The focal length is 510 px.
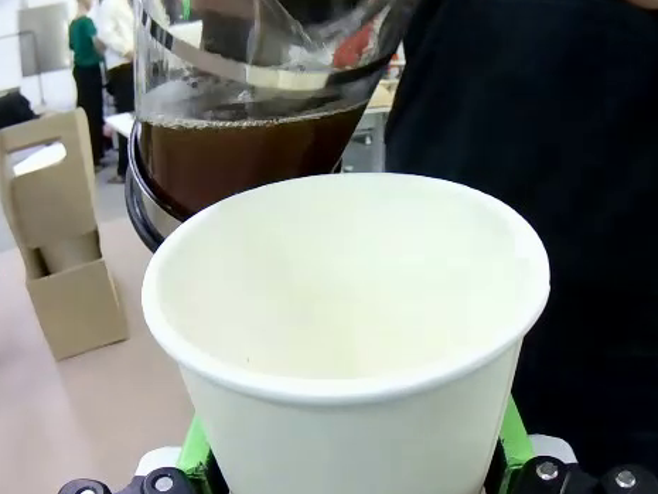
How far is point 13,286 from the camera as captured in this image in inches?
24.14

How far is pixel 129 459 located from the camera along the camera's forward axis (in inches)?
13.96

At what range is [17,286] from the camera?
2.011 ft

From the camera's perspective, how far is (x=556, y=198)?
0.920 ft

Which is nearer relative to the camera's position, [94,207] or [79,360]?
[79,360]

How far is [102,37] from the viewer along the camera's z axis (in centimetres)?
365.9

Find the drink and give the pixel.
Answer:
[242, 152]

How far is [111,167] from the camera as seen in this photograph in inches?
165.99

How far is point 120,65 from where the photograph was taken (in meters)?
3.651

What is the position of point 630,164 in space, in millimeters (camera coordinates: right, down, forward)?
(163, -46, 246)

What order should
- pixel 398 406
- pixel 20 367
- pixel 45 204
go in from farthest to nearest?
pixel 45 204 > pixel 20 367 > pixel 398 406

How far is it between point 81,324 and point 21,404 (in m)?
0.103

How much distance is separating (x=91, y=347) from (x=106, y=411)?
106 millimetres

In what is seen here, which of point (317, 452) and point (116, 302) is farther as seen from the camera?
point (116, 302)

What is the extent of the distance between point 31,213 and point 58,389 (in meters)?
0.201

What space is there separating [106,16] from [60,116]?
3.878 m

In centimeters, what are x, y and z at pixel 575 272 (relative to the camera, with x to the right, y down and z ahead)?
(14.6, 1.4, 28.3)

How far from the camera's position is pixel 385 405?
0.232 ft
